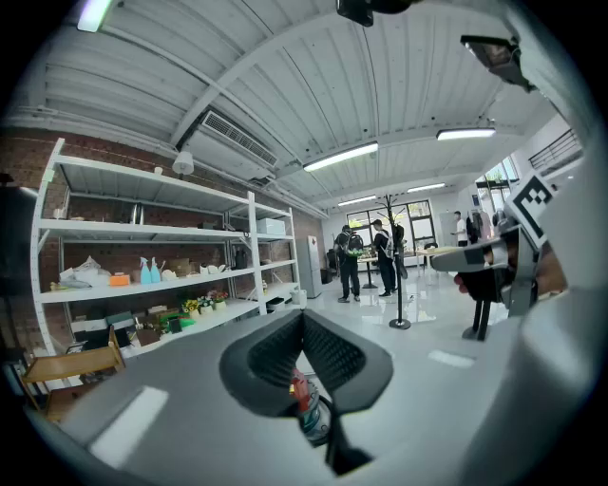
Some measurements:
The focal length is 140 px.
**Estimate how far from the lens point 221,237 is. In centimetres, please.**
142.9 centimetres

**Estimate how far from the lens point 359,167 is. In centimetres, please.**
289.4 centimetres

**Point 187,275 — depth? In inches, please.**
40.0 inches

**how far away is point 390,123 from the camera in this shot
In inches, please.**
62.5 inches

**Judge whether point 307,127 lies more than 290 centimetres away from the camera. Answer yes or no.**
no

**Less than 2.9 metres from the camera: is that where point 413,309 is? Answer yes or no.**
yes

